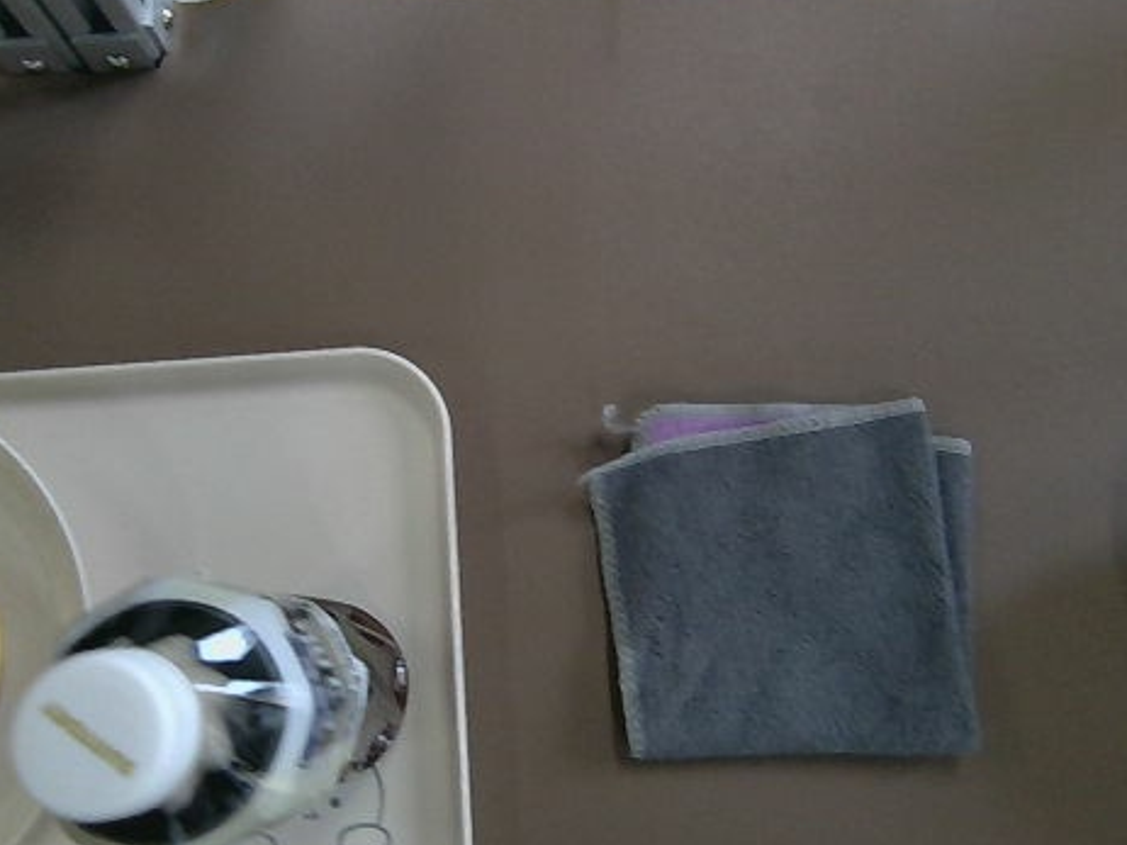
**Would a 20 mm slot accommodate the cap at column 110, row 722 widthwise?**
No.

